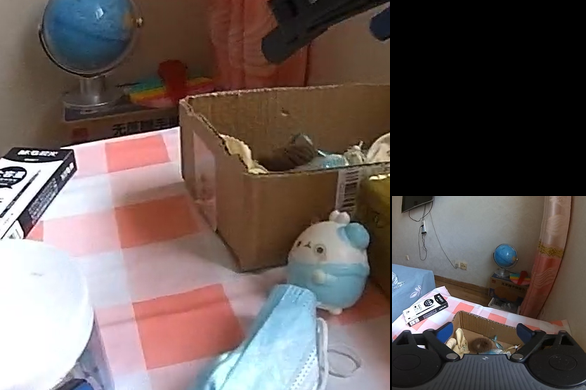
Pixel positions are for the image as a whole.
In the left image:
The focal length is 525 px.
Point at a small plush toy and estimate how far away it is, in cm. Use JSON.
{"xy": [333, 263], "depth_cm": 27.7}
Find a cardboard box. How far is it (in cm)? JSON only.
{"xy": [273, 204], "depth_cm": 30.0}
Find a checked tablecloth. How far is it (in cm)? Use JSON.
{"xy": [161, 225], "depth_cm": 37.4}
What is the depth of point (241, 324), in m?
0.294
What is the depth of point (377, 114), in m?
0.448
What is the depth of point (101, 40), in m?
0.961
